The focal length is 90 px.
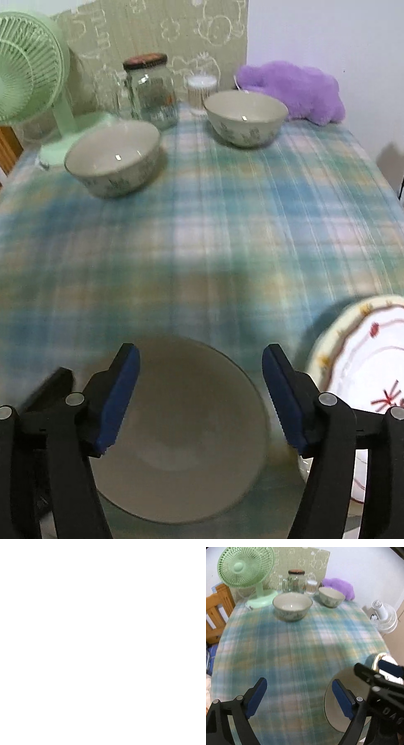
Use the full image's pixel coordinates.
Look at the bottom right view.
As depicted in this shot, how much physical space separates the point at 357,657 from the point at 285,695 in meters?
0.24

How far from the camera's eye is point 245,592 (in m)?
0.39

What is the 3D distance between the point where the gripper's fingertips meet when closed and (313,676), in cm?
9.8

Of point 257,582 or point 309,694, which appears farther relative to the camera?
point 257,582

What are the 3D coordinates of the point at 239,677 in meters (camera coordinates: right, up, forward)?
(-0.164, -0.077, 0.185)

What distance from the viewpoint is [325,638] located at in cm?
28.7

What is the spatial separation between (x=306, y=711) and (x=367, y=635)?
363 mm

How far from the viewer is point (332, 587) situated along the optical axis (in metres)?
0.44

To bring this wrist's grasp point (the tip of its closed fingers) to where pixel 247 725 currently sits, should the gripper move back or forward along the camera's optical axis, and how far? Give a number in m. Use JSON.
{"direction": "back", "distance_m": 0.093}

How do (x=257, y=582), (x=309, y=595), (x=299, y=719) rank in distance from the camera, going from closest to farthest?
(x=299, y=719)
(x=257, y=582)
(x=309, y=595)

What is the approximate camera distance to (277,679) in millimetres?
200

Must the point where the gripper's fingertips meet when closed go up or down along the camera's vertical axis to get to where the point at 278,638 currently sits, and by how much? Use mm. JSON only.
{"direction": "up", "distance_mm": 67}

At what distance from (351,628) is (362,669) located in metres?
0.28

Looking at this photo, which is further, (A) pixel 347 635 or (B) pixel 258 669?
(A) pixel 347 635

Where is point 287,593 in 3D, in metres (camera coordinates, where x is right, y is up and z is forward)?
(-0.059, 0.194, 0.298)

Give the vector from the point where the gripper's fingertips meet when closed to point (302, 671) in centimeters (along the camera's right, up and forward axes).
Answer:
(0.4, -1.7, 9.2)

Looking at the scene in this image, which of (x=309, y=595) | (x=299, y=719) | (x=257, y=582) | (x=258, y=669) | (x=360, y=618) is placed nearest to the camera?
(x=299, y=719)

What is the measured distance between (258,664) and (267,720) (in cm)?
13.9

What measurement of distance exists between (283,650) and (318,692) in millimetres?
140

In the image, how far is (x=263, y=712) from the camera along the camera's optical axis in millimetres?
151

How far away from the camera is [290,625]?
30.0 centimetres

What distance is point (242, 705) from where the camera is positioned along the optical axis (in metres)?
0.05

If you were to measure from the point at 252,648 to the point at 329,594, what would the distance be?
1.327ft

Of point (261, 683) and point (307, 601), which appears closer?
point (261, 683)

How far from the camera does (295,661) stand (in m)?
0.23

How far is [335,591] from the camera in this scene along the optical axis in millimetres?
386

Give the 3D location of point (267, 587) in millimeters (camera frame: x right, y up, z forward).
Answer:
(-203, 336, 423)
